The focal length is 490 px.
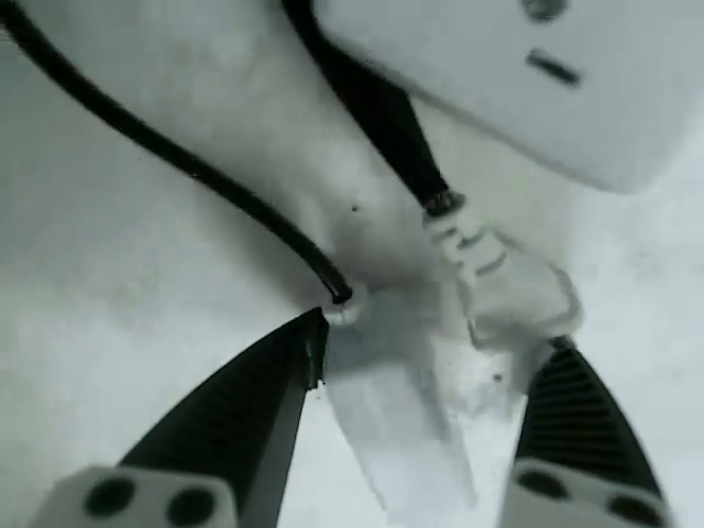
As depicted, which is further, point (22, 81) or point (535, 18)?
point (22, 81)

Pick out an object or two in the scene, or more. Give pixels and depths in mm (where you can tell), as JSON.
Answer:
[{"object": "white outlet socket", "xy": [550, 77], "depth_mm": 63}, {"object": "ribbed collar", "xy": [477, 251], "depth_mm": 95}, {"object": "black cable", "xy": [378, 109]}]

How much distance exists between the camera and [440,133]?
3.62 inches

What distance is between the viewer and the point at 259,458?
0.085 meters

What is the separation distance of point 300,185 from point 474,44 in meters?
0.048

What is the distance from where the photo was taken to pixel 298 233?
4.12 inches

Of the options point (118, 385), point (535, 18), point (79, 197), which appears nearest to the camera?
point (535, 18)

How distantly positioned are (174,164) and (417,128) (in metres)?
0.047

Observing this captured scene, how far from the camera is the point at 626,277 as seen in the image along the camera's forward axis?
0.104m

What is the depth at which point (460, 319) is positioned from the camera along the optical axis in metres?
0.116

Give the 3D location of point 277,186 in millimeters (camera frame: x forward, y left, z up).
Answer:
(102, 17, 16)

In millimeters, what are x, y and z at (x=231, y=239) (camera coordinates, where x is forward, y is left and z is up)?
(110, 29, 6)

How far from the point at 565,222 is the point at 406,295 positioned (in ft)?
0.121

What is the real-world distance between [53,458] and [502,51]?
18.8cm

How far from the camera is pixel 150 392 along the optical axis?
0.471 ft

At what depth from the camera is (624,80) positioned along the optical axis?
0.204 feet

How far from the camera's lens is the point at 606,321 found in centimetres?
11.1

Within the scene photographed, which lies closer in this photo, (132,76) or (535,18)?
(535,18)
